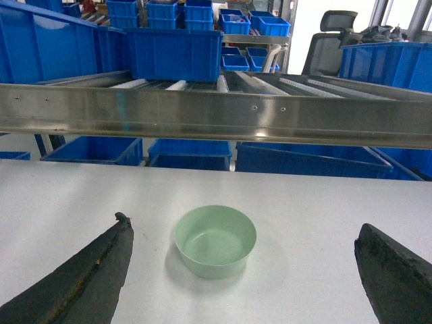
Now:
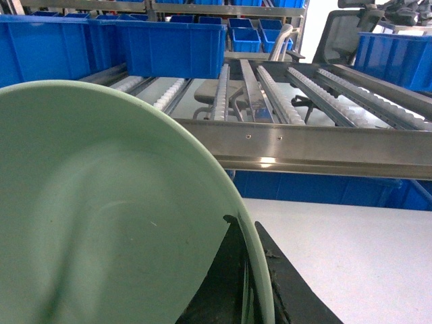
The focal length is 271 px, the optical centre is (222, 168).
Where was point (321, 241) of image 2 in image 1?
[327, 203]
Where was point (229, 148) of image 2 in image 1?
[237, 119]
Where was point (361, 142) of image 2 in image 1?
[356, 111]
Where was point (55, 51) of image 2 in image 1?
[69, 47]
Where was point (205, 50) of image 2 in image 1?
[205, 55]
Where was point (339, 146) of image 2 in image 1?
[337, 115]
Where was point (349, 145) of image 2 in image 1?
[346, 114]
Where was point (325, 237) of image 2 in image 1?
[330, 200]
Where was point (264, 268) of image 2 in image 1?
on the gripper
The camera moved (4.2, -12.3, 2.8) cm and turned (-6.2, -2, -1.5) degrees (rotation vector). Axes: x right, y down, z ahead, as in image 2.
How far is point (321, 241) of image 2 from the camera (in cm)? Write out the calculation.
Same point in image 1: (327, 203)
Lens distortion: small
Corrected for the turn = (327, 203) rotated by (6.2, 2, 1.5) degrees = (336, 177)
Parallax in y = 177 - 241 = -64 px
Pixels from centre = 177 - 168 = 9 px
Depth = (focal length * move down - pixels from centre * move ahead) / parallax = (271 * (-12.3) - 9 * 2.8) / (-64) = (-3333.3 - 25.2) / (-64) = -3358.5 / (-64) = 52.5 cm
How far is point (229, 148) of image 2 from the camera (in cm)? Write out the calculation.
Same point in image 1: (237, 119)
Lens distortion: small
Corrected for the turn = (237, 119) rotated by (6.2, 2, 1.5) degrees = (249, 88)
Parallax in y = 88 - 148 = -60 px
Pixels from centre = 88 - 168 = -80 px
Depth = (focal length * move down - pixels from centre * move ahead) / parallax = (271 * (-12.3) - (-80) * 2.8) / (-60) = (-3333.3 - (-224)) / (-60) = -3109.3 / (-60) = 51.8 cm
